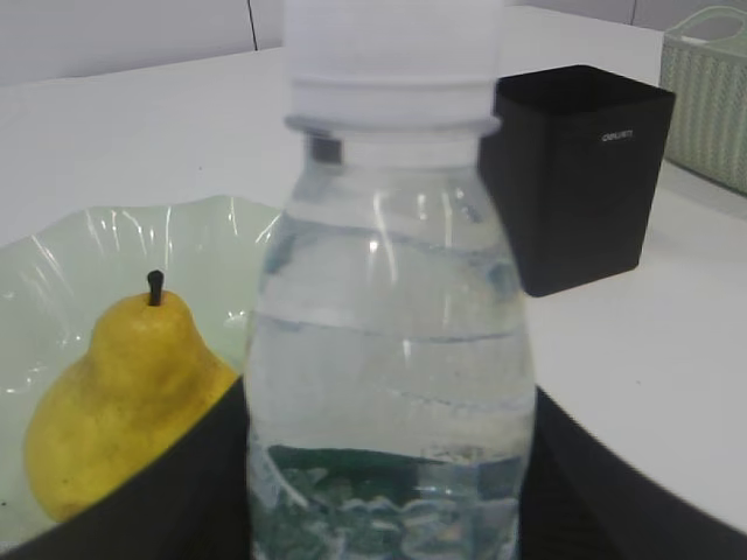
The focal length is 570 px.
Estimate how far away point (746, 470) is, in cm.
21.9
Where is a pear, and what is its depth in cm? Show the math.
Pixel: (146, 379)
Endpoints: (27, 472), (196, 330)
Size in pixels = sqrt((196 - 27)^2 + (472 - 330)^2) = 221 px
Physical size: about 6.9 cm
Distance = focal length * physical size / size in pixels = 570 * 6.9 / 221 = 17.8 cm
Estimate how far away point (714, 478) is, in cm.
21.7
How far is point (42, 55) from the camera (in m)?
0.75
